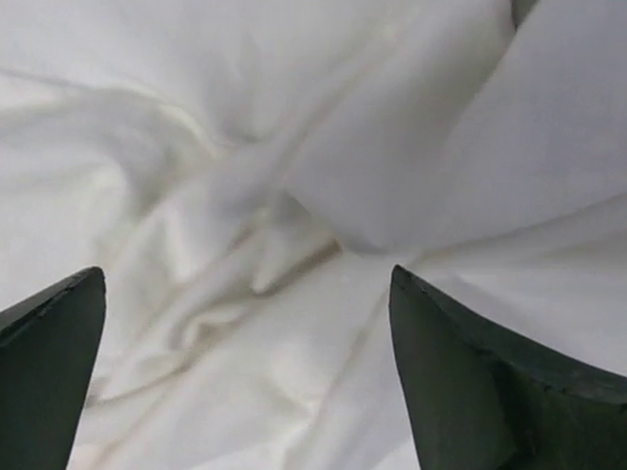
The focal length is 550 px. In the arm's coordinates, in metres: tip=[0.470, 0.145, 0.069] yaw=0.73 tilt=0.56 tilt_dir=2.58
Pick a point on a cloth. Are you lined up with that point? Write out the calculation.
Cloth: pixel (211, 92)
Spot straight below the gripper: (273, 221)
Error right in the image ≈ -0.021 m
Error up in the image ≈ 0.046 m
Image right, in the arm's axes = (cos(yaw), sin(yaw)) = (cos(0.73), sin(0.73)) = (0.745, 0.667)
Image up, in the arm's axes = (-sin(yaw), cos(yaw)) = (-0.667, 0.745)
Move = error right * image right + error up * image up = -0.021 * (0.745, 0.667) + 0.046 * (-0.667, 0.745) = (-0.046, 0.020) m
Goal = tip + move = (0.470, 0.145) + (-0.046, 0.020) = (0.424, 0.165) m
Length of the move = sqrt((-0.046)^2 + 0.020^2) = 0.050 m
Lined up (within 0.02 m)? 0.050 >= 0.02, so no
